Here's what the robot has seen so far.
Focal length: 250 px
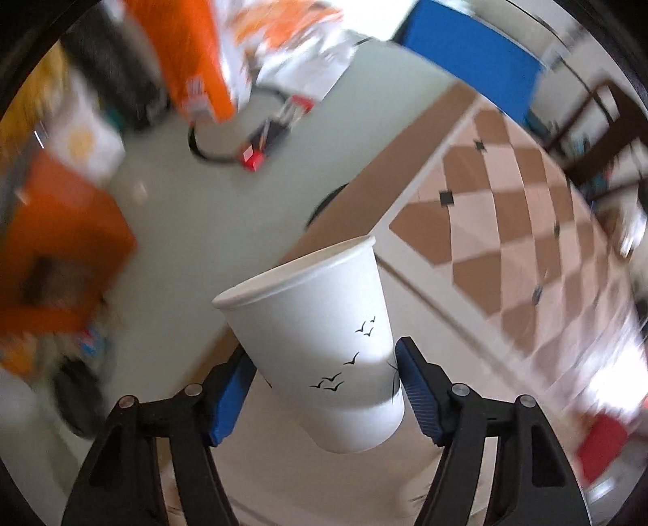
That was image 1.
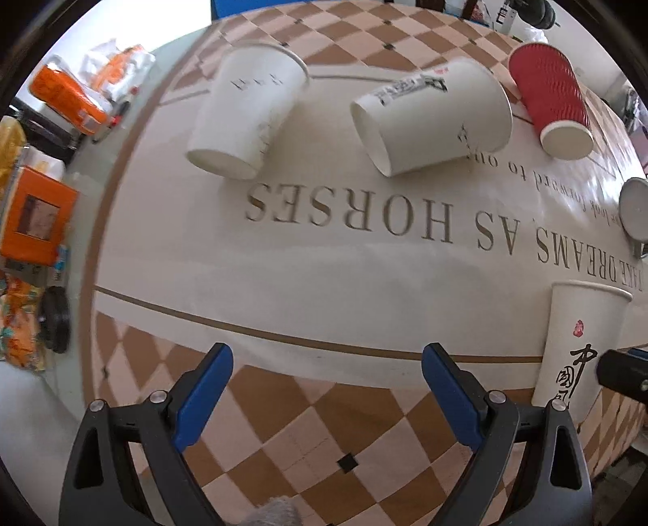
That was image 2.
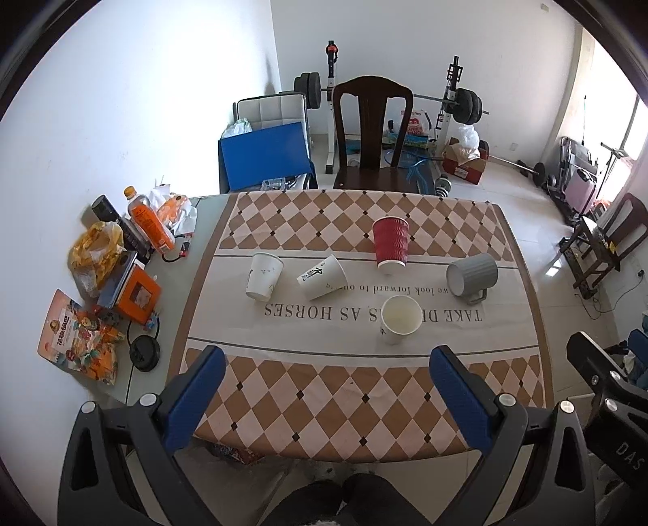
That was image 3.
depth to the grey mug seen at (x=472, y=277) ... 0.465 meters
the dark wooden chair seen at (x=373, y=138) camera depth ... 1.199 meters
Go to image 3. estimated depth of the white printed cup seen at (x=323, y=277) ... 0.497 meters
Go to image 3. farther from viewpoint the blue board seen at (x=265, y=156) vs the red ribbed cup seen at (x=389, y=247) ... The blue board
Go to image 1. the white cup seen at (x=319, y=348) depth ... 0.080 meters
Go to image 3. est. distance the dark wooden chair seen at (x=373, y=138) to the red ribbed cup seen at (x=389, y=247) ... 0.972 meters
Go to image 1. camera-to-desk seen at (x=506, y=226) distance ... 0.209 meters
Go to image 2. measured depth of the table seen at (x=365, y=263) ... 0.154 meters
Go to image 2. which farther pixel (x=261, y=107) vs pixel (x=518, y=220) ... Pixel (x=518, y=220)
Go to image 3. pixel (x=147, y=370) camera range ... 0.440 meters
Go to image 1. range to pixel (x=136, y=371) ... 0.176 meters
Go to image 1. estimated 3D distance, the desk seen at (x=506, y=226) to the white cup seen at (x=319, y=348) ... 0.246 meters
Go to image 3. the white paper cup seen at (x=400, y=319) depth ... 0.434 meters
